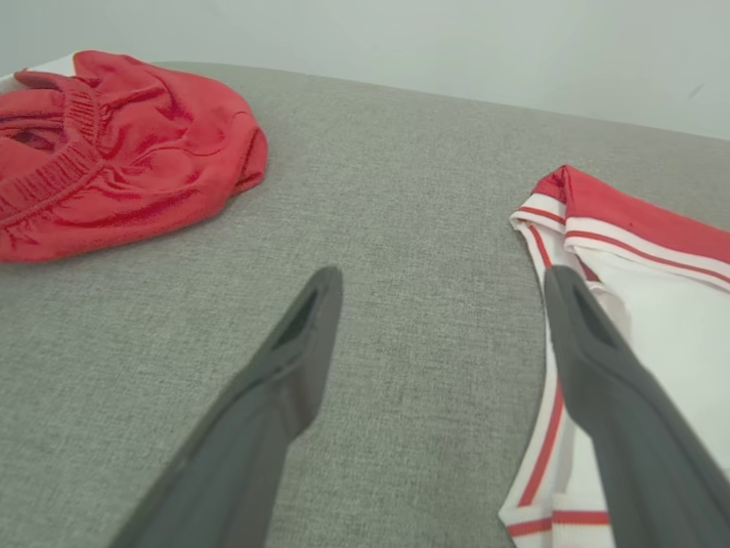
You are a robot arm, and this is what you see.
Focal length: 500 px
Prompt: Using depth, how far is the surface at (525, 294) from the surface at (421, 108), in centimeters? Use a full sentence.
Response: A string stretched from the surface at (525, 294) to the surface at (421, 108) would measure 21.9 cm.

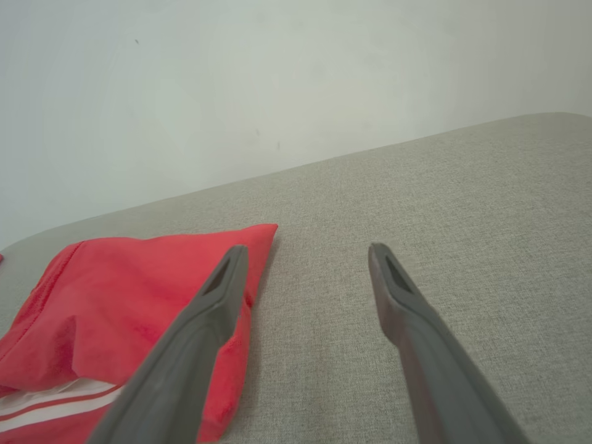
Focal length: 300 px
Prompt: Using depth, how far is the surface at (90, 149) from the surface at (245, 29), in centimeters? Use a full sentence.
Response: A string stretched from the surface at (90, 149) to the surface at (245, 29) would measure 41.6 cm.

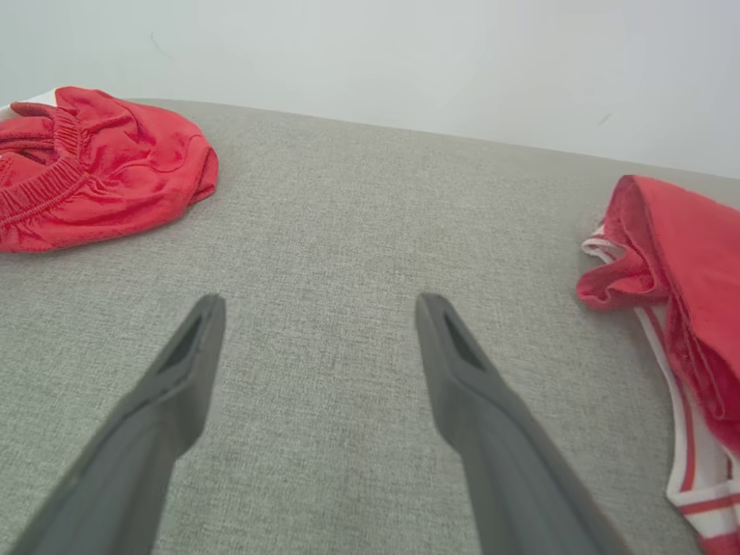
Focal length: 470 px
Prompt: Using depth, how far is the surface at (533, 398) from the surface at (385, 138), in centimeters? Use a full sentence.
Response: A string stretched from the surface at (533, 398) to the surface at (385, 138) would measure 28.1 cm.

